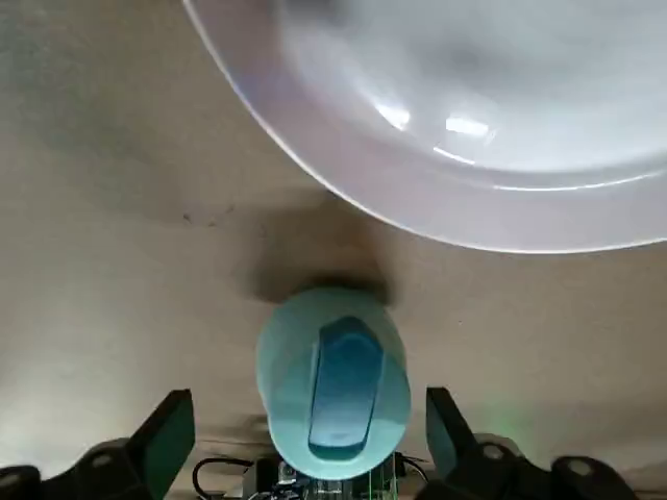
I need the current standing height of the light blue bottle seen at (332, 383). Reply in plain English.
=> In this pose, the height of the light blue bottle seen at (332, 383) is 0.07 meters.
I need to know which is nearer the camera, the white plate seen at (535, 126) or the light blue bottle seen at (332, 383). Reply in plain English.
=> Looking at the white plate seen at (535, 126) and the light blue bottle seen at (332, 383), the camera sits closer to the white plate.
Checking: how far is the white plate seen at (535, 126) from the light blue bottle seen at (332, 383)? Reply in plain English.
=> distance from the white plate seen at (535, 126) to the light blue bottle seen at (332, 383) is roughly 0.10 meters
